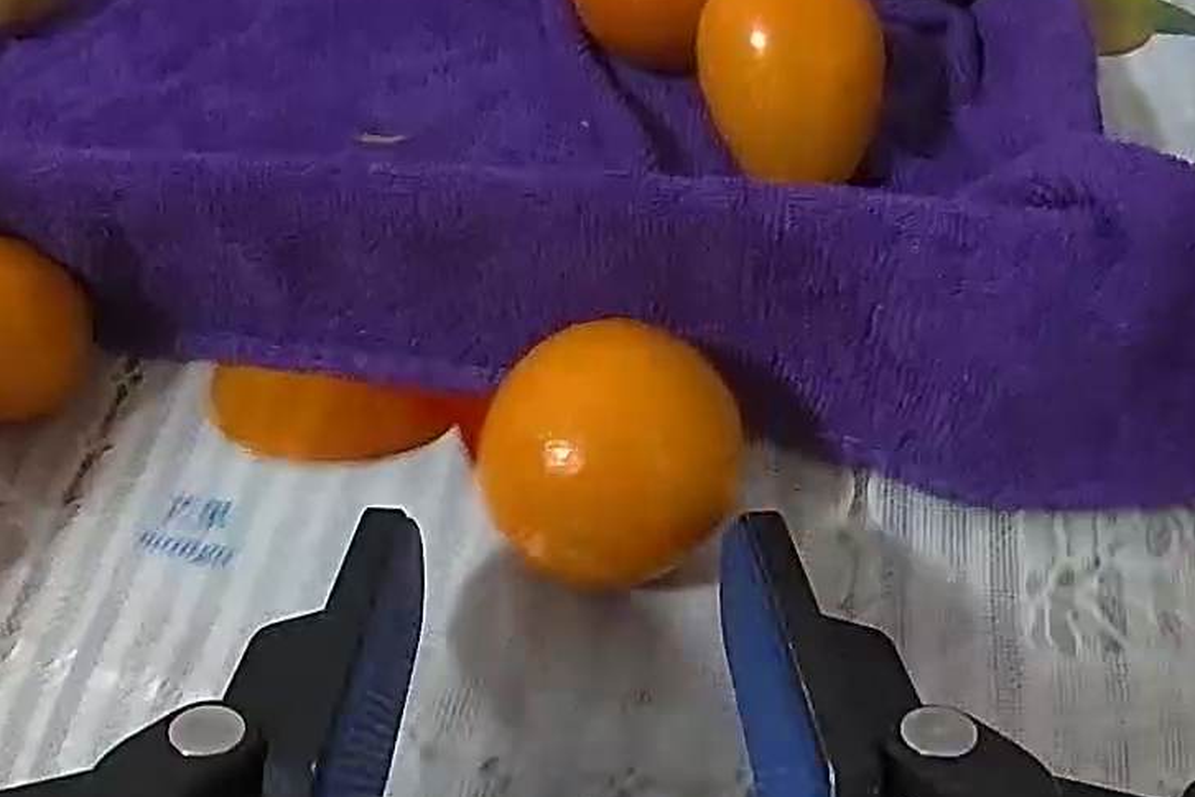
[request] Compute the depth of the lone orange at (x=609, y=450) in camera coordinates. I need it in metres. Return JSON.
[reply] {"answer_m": 0.12}
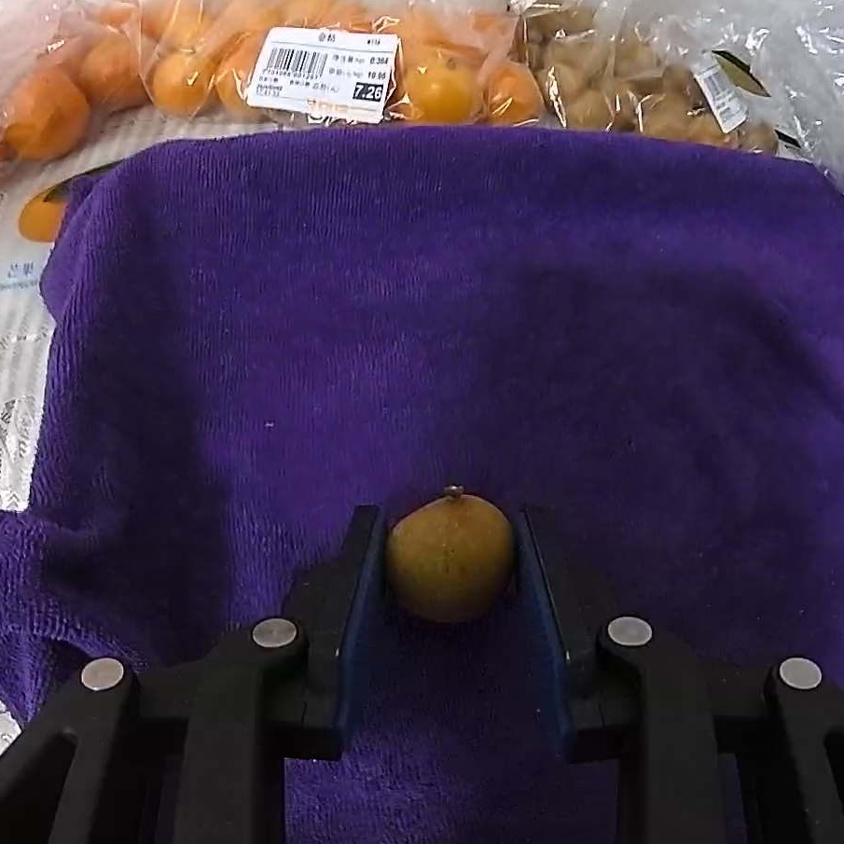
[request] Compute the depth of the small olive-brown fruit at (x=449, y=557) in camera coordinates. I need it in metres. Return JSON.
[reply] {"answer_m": 0.11}
